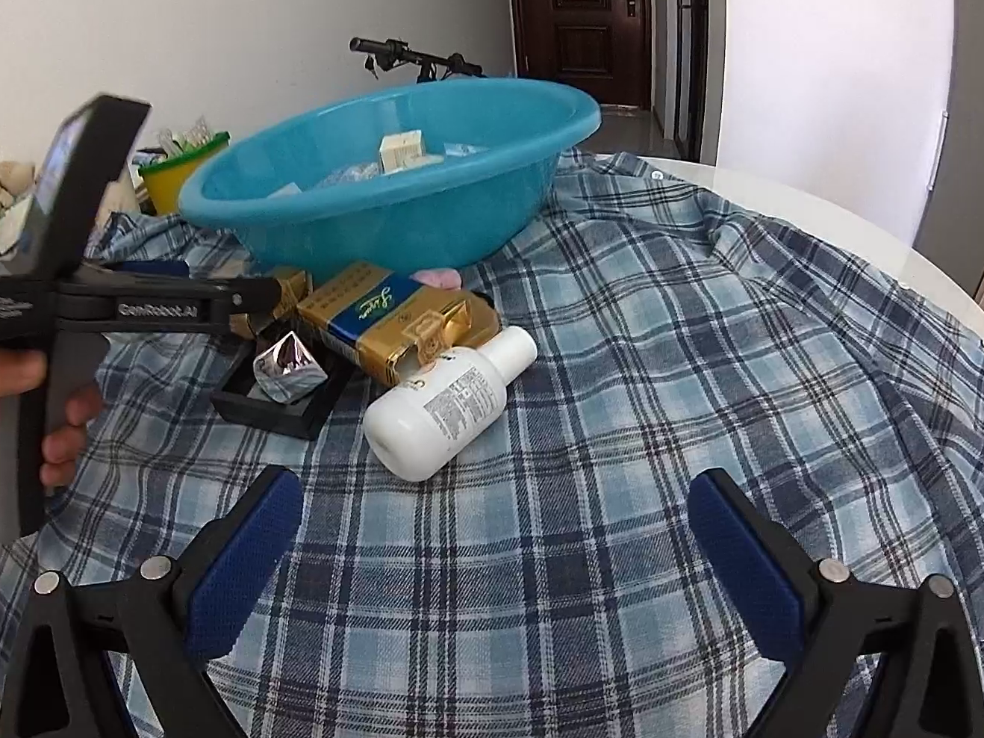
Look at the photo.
I need the width of the white bottle near (425, 419). Use centimetres.
Answer:
3.6 centimetres
How far into the scene is the white bottle near (425, 419), counting from the camera? Use centimetres.
Answer:
17.8 centimetres
distance camera the plaid cloth near (520, 628)
Use centimetres.
Answer:
13.9 centimetres
